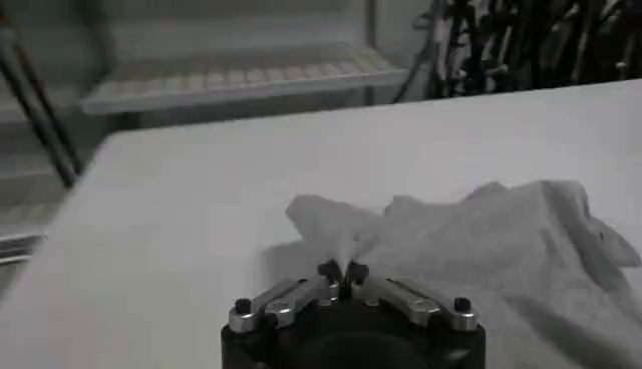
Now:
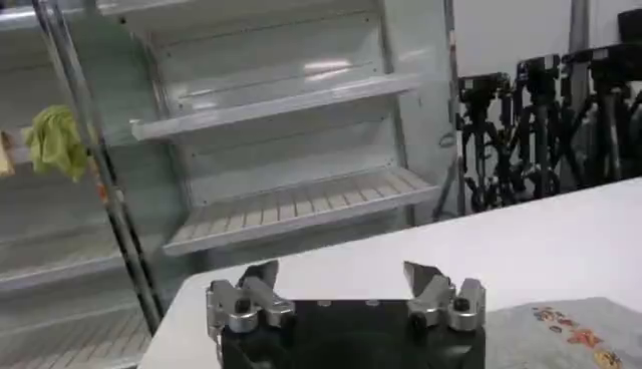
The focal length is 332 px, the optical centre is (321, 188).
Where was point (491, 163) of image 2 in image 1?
[461, 56]
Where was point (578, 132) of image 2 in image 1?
[549, 37]
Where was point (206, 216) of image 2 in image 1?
[134, 72]
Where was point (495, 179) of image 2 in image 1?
[461, 74]
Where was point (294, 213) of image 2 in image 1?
[244, 80]
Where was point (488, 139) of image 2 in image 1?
[465, 27]
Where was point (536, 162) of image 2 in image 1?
[503, 62]
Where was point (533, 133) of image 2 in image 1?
[510, 28]
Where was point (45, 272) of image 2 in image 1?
out of view
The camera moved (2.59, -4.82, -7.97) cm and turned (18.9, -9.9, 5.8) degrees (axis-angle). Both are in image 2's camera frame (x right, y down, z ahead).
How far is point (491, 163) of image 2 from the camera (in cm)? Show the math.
Same point in image 1: (461, 56)
Lens distortion: small
Without the rotation = (461, 56) rotated by (-18.9, 9.9, -5.8) degrees = (511, 150)
Parallax in x = 511 − 491 = 20 px
Pixels from centre = 511 − 321 = 190 px
Depth = (focal length × move right − pixels from centre × move ahead) / parallax = (332 × 2.59 − 190 × (-7.97)) / 20 = (859.88 − (-1514.3)) / 20 = 2374.18 / 20 = 118.7 cm
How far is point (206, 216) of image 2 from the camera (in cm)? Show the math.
Same point in image 1: (134, 72)
Lens distortion: small
Without the rotation = (134, 72) rotated by (-18.9, 9.9, -5.8) degrees = (206, 204)
Parallax in y = 204 − 216 = -12 px
Pixels from centre = 204 − 188 = 16 px
Depth = (focal length × move down − pixels from centre × move ahead) / parallax = (332 × (-4.82) − 16 × (-7.97)) / (-12) = (-1600.24 − (-127.52)) / (-12) = -1472.72 / (-12) = 122.7 cm
